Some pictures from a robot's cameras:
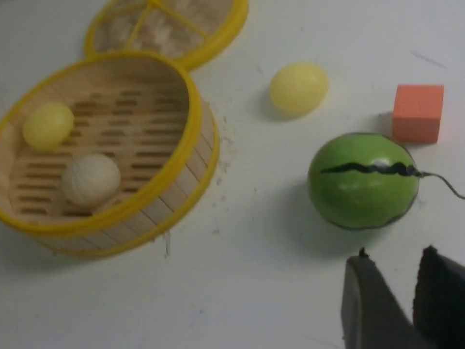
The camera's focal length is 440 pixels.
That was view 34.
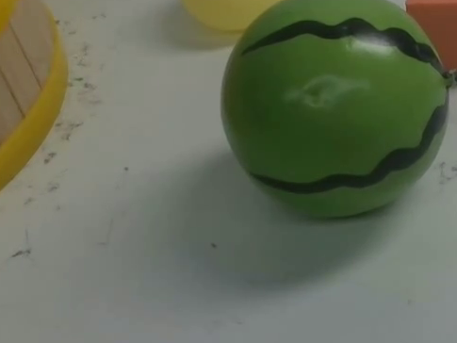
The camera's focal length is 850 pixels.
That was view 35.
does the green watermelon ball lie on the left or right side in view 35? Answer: right
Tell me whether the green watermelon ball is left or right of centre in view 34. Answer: right
